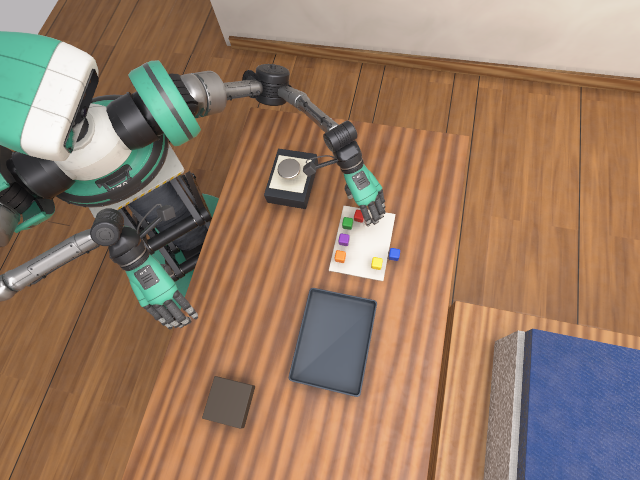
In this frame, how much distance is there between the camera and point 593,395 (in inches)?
44.68

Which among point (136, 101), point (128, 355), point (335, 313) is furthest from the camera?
point (128, 355)

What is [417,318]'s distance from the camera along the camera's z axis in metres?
1.075

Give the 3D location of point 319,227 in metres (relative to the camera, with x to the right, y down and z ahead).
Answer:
(-0.001, -0.036, 1.193)

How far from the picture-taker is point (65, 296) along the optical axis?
2.031 metres

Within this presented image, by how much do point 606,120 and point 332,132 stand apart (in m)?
1.871

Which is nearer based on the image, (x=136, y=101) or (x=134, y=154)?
(x=136, y=101)

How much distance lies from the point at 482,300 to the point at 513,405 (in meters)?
0.700

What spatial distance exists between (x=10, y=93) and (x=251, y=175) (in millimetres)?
645

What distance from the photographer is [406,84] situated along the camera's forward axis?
91.09 inches

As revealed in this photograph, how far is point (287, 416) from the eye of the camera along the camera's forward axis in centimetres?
101.7

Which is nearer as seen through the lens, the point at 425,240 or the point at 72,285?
the point at 425,240

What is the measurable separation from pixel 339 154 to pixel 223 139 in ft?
4.815

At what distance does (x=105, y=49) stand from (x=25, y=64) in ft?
7.351

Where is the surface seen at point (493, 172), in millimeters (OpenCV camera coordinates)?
(860, -335, 2069)

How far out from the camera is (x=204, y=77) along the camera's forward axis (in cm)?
101.9

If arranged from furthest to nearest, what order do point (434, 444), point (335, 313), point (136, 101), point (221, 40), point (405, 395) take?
point (221, 40)
point (434, 444)
point (335, 313)
point (405, 395)
point (136, 101)

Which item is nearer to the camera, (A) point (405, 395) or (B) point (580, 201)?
(A) point (405, 395)

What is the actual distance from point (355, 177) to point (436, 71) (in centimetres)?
162.9

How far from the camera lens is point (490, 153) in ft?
6.921

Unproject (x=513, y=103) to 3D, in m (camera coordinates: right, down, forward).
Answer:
(1.023, -0.721, 2.206)

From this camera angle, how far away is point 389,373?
1.032 m

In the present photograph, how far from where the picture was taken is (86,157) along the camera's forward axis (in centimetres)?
92.5
